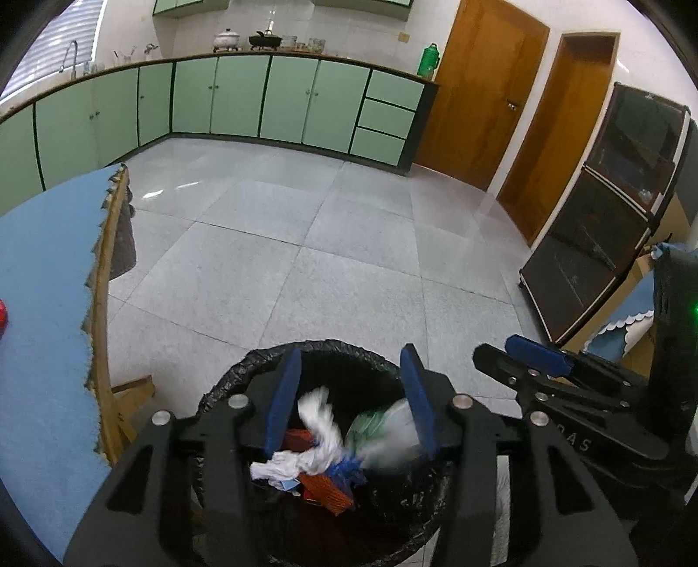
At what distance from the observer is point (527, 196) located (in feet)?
6.527

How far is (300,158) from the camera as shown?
67.52 inches

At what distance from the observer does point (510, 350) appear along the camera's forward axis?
17.0cm

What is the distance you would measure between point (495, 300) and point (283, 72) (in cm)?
191.9

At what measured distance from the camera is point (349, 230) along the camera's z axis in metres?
1.146

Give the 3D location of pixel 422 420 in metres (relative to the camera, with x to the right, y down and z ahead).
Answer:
(0.028, 0.053, 0.091)

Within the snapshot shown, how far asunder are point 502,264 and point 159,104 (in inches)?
107.01

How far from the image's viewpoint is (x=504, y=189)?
215.9 cm

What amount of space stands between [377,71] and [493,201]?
1521 mm

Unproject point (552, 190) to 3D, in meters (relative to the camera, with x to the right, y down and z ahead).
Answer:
(1.654, -0.769, 1.626)

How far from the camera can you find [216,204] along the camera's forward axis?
3.567 feet

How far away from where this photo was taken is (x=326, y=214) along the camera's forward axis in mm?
1203

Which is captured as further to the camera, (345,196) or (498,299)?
(345,196)

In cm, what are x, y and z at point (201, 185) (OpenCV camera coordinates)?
(-77.5, -51.8, 119.4)

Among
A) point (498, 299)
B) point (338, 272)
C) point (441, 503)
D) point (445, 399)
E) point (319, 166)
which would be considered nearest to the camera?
point (445, 399)

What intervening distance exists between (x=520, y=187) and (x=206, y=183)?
2.586 m

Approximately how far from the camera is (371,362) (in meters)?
0.369

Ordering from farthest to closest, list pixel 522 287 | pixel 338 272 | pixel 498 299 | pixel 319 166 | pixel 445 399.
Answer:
pixel 319 166
pixel 522 287
pixel 498 299
pixel 338 272
pixel 445 399

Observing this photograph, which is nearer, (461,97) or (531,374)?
(531,374)

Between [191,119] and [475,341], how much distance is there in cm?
246.7

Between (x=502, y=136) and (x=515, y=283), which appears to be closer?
(x=515, y=283)

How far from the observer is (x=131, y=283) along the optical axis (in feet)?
2.202

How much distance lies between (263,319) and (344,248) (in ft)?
1.519
